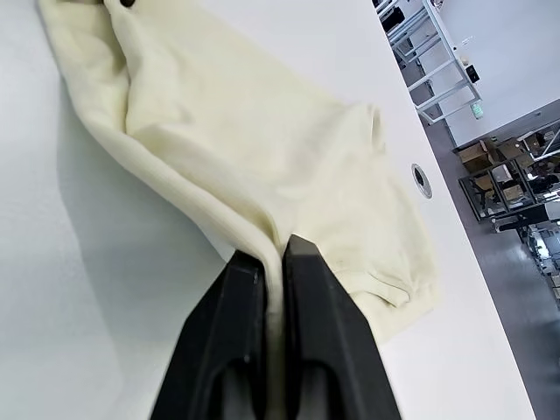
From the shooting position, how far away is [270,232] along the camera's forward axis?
8.3cm

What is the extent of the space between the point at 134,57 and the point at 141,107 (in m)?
0.031

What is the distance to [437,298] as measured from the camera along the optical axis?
0.933 ft

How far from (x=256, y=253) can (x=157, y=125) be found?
0.091 meters

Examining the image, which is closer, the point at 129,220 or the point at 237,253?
the point at 237,253

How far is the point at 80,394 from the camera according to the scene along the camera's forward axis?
0.097 metres

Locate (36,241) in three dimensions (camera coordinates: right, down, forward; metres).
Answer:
(-0.095, 0.006, 0.103)

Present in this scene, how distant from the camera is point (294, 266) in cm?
6.8

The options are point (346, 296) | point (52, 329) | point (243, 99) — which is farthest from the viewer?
point (243, 99)

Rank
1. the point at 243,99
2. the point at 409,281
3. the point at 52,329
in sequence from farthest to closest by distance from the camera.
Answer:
the point at 409,281 > the point at 243,99 > the point at 52,329

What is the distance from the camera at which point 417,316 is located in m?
0.252

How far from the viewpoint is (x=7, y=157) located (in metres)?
0.106

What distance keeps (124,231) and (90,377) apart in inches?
2.33

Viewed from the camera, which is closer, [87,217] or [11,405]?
[11,405]

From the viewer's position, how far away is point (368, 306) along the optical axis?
192mm

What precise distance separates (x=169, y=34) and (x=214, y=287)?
0.171 meters

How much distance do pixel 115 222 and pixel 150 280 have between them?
0.031 metres

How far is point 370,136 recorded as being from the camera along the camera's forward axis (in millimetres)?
315

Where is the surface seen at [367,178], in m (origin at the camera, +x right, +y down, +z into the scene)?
(0.086, -0.045, 0.263)

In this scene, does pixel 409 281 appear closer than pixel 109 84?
No

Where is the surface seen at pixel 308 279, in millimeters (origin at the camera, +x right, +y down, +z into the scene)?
(7, 14, 66)

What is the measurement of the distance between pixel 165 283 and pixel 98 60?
0.380 ft

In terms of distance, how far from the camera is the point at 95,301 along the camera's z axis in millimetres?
109
